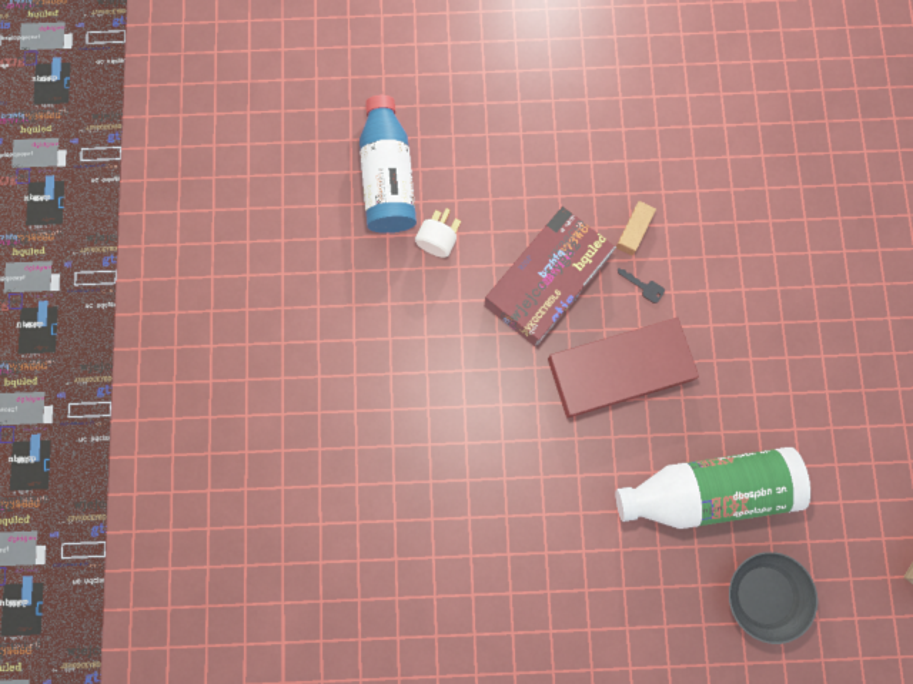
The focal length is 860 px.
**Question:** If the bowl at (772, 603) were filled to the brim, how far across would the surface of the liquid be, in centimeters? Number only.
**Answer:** 7.9

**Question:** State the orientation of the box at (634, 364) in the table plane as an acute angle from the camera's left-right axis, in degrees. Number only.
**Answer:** 16

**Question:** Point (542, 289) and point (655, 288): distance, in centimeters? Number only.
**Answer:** 12.3

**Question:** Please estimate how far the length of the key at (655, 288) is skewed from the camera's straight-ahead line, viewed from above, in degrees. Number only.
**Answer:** 54

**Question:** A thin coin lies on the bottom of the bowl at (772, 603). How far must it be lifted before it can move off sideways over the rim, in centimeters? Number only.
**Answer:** 2.0

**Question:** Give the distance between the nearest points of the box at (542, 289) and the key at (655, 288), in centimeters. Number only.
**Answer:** 1.4

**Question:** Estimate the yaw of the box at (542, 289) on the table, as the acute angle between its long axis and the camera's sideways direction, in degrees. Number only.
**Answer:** 50

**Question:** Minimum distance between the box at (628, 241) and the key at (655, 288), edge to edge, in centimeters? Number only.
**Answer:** 1.7

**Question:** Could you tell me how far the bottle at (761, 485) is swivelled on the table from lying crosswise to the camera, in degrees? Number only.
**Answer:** 9

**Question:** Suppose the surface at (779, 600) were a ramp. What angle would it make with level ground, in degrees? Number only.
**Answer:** 0

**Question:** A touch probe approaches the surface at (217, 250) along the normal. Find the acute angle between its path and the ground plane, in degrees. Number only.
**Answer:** 90

